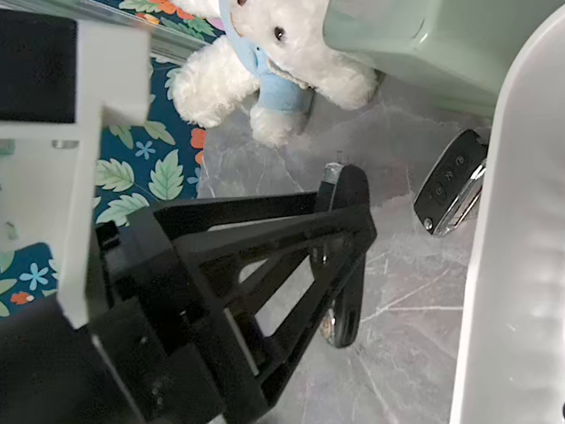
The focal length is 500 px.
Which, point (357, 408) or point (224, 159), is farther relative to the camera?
point (224, 159)

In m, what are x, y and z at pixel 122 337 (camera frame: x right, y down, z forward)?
(-0.043, 0.032, 0.164)

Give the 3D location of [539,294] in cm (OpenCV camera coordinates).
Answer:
(12.2, 3.7, 22.1)

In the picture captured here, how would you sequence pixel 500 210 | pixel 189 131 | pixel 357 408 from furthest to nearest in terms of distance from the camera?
1. pixel 189 131
2. pixel 357 408
3. pixel 500 210

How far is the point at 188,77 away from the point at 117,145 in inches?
11.50

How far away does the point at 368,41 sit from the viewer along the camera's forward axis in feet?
0.806

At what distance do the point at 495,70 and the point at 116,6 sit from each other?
0.667m

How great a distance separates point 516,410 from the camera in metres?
0.225

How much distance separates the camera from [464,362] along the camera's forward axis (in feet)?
0.702

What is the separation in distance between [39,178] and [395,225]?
0.787ft

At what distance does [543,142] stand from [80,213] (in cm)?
18.5

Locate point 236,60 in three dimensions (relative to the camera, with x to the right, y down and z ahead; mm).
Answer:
(-42, -146, 529)

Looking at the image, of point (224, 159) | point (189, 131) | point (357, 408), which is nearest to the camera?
point (357, 408)

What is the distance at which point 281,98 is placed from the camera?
47.4 centimetres

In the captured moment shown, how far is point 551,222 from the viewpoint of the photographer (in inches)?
8.59

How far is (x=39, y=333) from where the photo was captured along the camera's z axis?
0.573 ft

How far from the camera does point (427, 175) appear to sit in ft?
1.099

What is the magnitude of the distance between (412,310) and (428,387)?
4.6 cm

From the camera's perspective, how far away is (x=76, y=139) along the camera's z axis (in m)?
0.165

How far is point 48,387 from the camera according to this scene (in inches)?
6.57

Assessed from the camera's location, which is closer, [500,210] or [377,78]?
[500,210]

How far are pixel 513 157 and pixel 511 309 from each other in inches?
2.59
